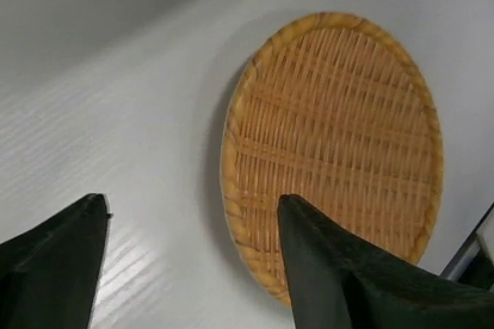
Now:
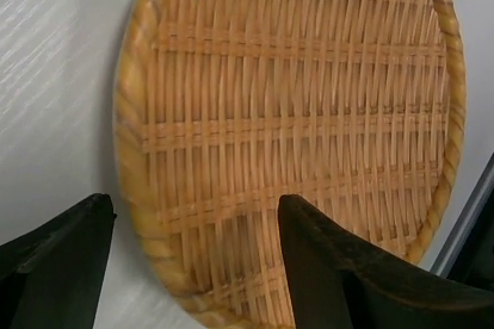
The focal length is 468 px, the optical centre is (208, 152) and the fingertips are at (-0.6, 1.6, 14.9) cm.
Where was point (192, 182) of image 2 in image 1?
[257, 179]
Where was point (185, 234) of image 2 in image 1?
[249, 210]
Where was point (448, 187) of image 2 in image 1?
[426, 237]
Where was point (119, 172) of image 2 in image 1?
[222, 156]
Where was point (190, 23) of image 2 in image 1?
[271, 86]
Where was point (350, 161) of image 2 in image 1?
[357, 201]
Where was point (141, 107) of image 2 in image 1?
[239, 124]
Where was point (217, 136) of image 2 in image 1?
[275, 157]
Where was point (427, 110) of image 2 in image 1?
[415, 179]
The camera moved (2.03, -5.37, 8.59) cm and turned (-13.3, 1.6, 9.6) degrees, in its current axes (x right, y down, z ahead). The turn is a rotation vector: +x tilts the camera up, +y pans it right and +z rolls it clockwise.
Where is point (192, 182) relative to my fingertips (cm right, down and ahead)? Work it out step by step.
In image 1: (257, 179)
Lens distortion: small
Without the rotation = (257, 179) rotated by (13.3, -1.6, -9.6) degrees = (239, 62)
Parallax in y = 62 - 182 = -120 px
Pixels from centre = 62 - 152 = -90 px
Depth = (focal length * move down - pixels from centre * move ahead) / parallax = (468 * (-5.37) - (-90) * 8.59) / (-120) = (-2513.16 - (-773.1)) / (-120) = -1740.06 / (-120) = 14.5 cm
Right of the camera = (x - centre x) * depth / focal length = (192 - 208) * 14.5 / 468 = -0.5 cm
Down from the camera = (y - centre y) * depth / focal length = (182 - 152) * 14.5 / 468 = 0.9 cm
Offset = (right, down, depth) - fingertips = (-0.5, 0.9, 14.5) - (-0.6, 1.6, 14.9) = (0.1, -0.7, -0.4) cm
Between the fingers? yes
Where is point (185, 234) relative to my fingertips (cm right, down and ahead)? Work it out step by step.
In image 1: (249, 210)
Lens distortion: small
Without the rotation = (249, 210) rotated by (13.3, -1.6, -9.6) degrees = (236, 95)
Parallax in y = 95 - 234 = -139 px
Pixels from centre = 95 - 152 = -57 px
Depth = (focal length * move down - pixels from centre * move ahead) / parallax = (468 * (-5.37) - (-57) * 8.59) / (-139) = (-2513.16 - (-489.63)) / (-139) = -2023.53 / (-139) = 14.6 cm
Right of the camera = (x - centre x) * depth / focal length = (185 - 208) * 14.6 / 468 = -0.7 cm
Down from the camera = (y - centre y) * depth / focal length = (234 - 152) * 14.6 / 468 = 2.6 cm
Offset = (right, down, depth) - fingertips = (-0.7, 2.6, 14.6) - (-0.6, 1.6, 14.9) = (-0.1, 1.0, -0.3) cm
Between the fingers? yes
